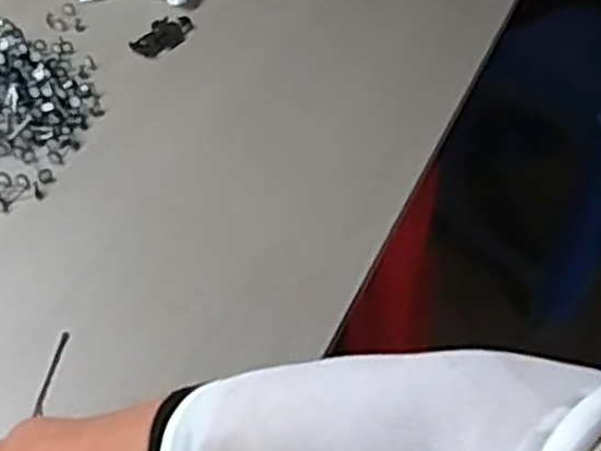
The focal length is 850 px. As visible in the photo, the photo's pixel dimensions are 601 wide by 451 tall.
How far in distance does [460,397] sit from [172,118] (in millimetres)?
427

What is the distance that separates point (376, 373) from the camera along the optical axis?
30.6cm

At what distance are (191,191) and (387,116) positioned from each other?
0.527 ft

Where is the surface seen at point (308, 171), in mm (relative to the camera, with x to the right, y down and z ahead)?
(5, -40, 620)

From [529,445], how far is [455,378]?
1.42 inches

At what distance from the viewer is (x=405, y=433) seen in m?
0.288

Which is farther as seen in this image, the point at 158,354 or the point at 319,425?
the point at 158,354

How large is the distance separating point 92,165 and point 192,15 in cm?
20.3

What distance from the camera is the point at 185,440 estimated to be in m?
0.333

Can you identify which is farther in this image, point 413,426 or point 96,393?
point 96,393

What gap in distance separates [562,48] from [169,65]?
851mm

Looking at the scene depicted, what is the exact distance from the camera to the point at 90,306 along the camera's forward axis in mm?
520

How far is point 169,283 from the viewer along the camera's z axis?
1.797ft

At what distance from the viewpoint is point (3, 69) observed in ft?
2.108

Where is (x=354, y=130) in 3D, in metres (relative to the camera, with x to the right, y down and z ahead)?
(0.040, -0.072, 0.642)

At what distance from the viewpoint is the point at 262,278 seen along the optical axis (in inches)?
22.00

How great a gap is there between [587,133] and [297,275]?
3.081 feet

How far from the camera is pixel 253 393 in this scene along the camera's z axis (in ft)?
1.063

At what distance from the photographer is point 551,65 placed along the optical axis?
1.371 meters

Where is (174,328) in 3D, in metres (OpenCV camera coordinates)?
(-0.078, 0.064, 0.525)
